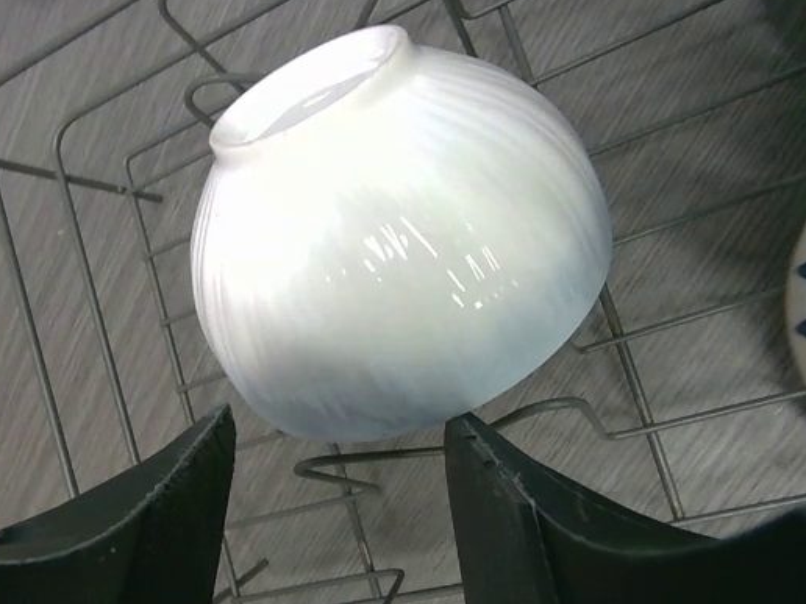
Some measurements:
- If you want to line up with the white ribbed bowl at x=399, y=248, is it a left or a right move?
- right
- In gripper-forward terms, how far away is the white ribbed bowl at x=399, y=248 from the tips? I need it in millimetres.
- 13 mm
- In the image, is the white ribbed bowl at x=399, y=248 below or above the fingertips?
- above
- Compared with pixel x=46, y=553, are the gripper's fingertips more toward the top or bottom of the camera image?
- top
